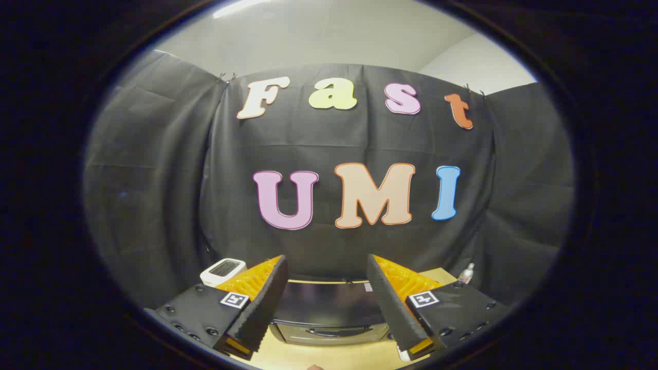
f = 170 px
Q1. Estimate depth: the toaster oven at pixel (329,316).
A: 24 centimetres
B: 41 centimetres
C: 70 centimetres
A1. B

Q2. I'd like to know which is nearer the camera: the point at (312,313) or the point at (233,121).
A: the point at (312,313)
B: the point at (233,121)
A2. A

Q3. Has the point at (367,169) got more than 100 centimetres of space between it and the camera?
A: Yes
B: No
A3. B

Q4. Tell me the distance from the viewpoint to the point at (273,193).
A: 44 centimetres
B: 113 centimetres
C: 70 centimetres
A4. C

